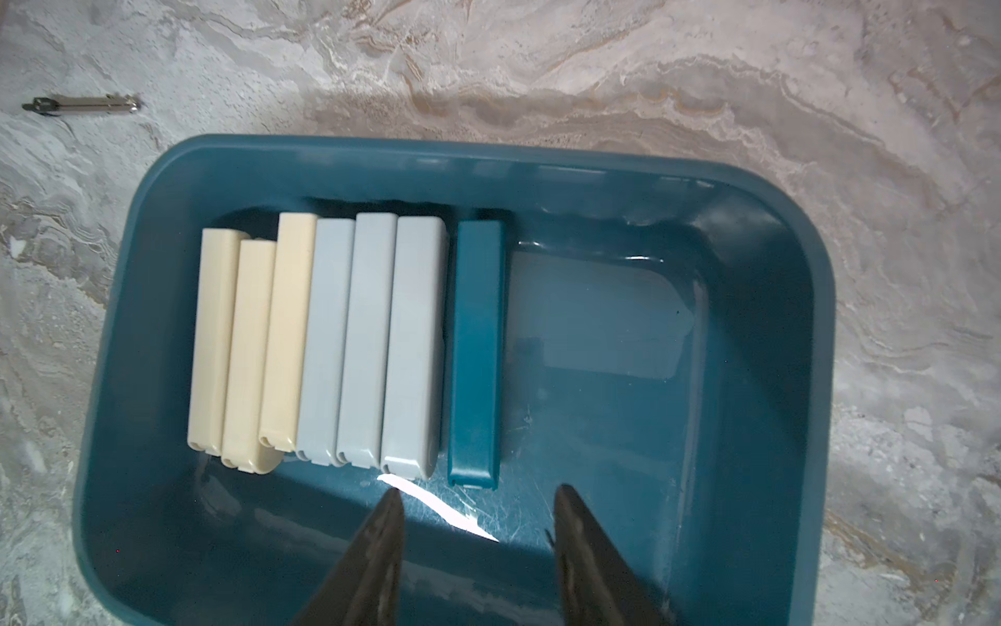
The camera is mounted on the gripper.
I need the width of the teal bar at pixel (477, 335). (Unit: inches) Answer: Roughly 1.1 inches
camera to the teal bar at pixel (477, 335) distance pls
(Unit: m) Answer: Roughly 0.191 metres
